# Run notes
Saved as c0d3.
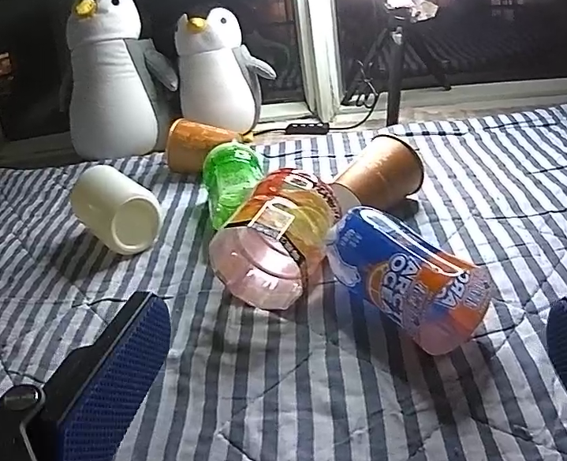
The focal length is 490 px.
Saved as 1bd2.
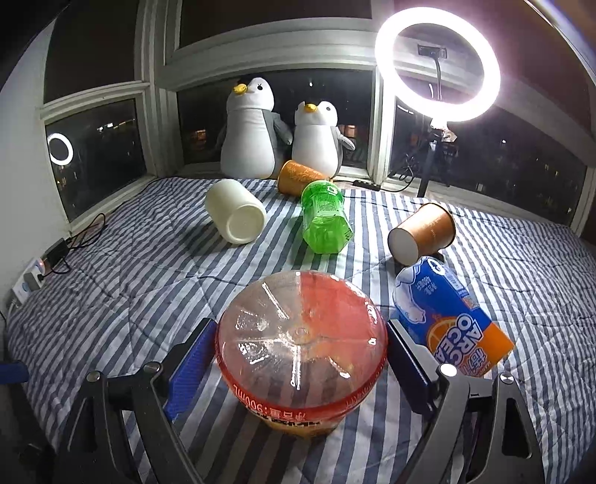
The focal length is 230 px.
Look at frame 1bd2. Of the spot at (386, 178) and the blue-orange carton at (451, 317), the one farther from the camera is the spot at (386, 178).
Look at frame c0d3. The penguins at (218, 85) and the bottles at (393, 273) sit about 19.1 in from each other.
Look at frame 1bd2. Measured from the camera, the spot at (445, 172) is 21.3 in away.
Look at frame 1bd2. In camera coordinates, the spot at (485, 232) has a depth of 14.3 in.
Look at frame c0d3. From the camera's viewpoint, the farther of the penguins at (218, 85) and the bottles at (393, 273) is the penguins.
